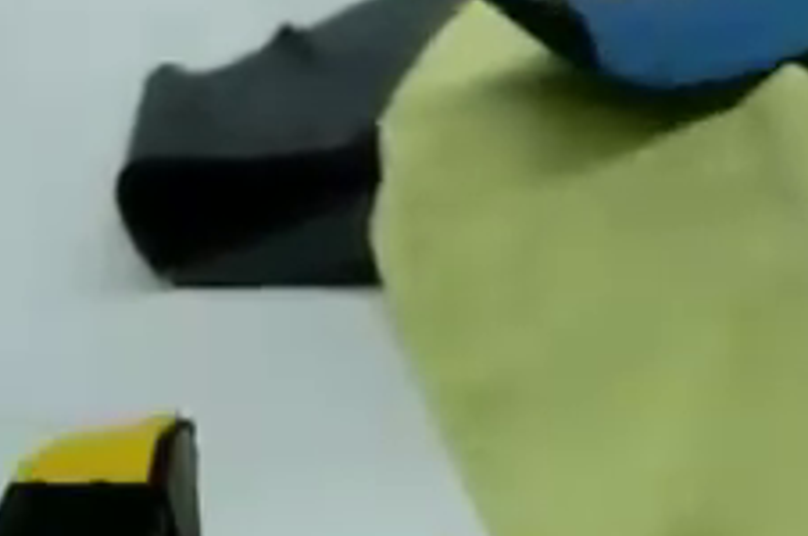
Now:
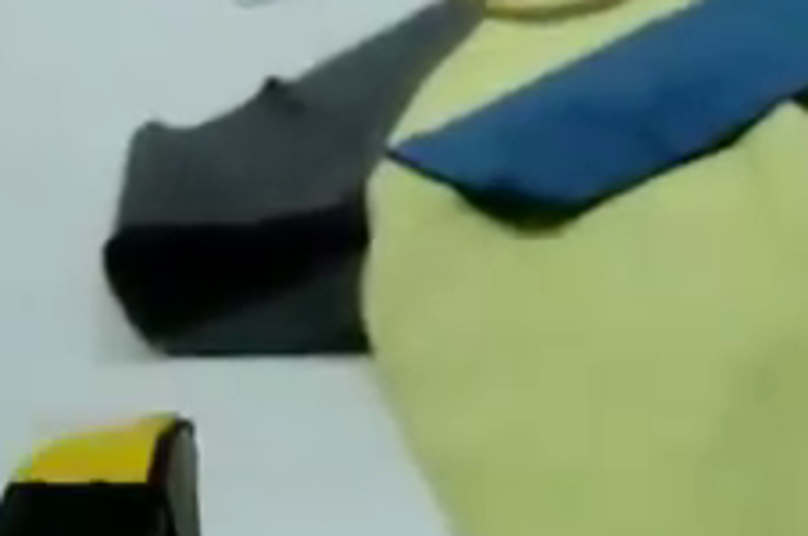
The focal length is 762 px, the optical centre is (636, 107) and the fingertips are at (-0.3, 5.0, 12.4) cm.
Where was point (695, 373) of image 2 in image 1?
[699, 319]
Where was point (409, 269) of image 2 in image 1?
[420, 209]
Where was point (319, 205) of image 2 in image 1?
[332, 145]
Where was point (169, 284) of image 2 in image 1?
[181, 217]
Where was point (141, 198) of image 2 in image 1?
[153, 133]
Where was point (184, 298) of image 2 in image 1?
[195, 231]
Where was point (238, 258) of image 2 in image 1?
[250, 193]
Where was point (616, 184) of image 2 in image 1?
[626, 136]
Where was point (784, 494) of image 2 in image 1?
[785, 437]
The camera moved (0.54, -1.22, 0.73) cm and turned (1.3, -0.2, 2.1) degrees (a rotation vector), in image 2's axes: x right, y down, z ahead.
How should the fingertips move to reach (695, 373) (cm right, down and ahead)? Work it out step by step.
Match in image 1: (699, 319)
Lens distortion: too large to triangulate
Estimated depth ≈ 23.5 cm
Right of the camera ≈ 1.9 cm
Down from the camera ≈ 8.6 cm
Offset = (right, down, depth) − fingertips = (1.9, 8.6, 23.5) − (-0.3, 5.0, 12.4) = (2.2, 3.6, 11.1) cm
If I closed now, would that point be between the fingertips? no
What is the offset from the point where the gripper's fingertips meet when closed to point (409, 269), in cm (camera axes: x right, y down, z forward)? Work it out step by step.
Match in image 1: (420, 209)
Lens distortion: too large to triangulate
Estimated depth ≈ 26.6 cm
Right of the camera ≈ -8.3 cm
Down from the camera ≈ 6.0 cm
Offset = (right, down, depth) − fingertips = (-8.3, 6.0, 26.6) − (-0.3, 5.0, 12.4) = (-8.0, 1.0, 14.2) cm
If I closed now, would that point be between the fingertips? no
